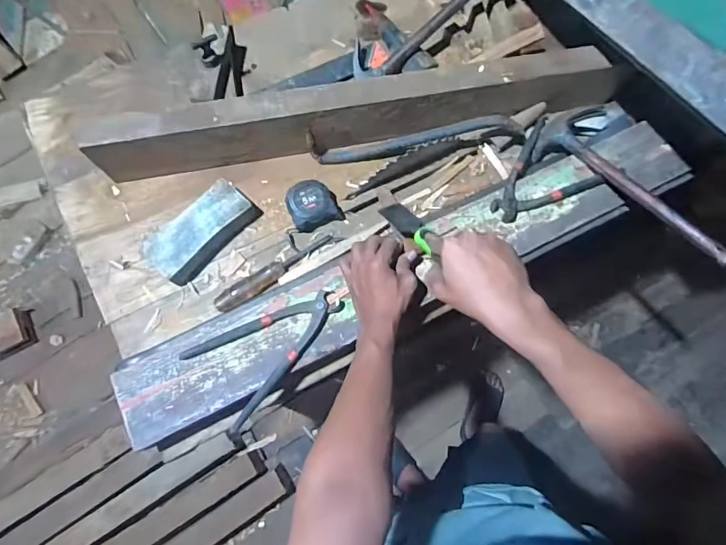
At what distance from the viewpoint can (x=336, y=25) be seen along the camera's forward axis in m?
0.784

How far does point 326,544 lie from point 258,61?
0.739 meters

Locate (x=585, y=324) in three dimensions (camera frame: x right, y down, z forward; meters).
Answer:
(0.748, 0.174, 1.461)

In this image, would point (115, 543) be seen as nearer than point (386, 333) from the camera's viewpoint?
No

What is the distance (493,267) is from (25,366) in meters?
1.688

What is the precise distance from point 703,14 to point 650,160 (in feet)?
0.673

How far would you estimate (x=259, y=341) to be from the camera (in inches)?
23.56

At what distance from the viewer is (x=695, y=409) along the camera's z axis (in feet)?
4.558

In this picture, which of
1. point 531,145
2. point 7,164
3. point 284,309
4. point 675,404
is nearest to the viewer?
point 284,309

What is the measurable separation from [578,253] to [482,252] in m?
1.068

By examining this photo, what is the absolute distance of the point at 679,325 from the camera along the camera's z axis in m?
1.497

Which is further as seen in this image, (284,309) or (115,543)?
(115,543)

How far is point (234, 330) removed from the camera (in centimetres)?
59.4

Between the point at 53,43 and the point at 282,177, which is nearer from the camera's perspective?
the point at 282,177

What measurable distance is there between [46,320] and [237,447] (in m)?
0.800

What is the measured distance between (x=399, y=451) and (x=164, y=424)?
0.950m

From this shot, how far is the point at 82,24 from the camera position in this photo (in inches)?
68.73

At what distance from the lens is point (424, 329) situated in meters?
1.464

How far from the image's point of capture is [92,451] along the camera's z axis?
1314 millimetres

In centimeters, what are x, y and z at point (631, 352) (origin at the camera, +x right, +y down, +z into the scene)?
(89.8, 26.7, 145.4)

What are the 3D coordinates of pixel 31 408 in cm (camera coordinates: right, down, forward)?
(-109.9, 45.0, 144.5)

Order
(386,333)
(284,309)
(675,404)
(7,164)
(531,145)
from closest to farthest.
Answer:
(386,333)
(284,309)
(531,145)
(675,404)
(7,164)

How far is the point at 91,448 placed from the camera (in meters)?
1.315
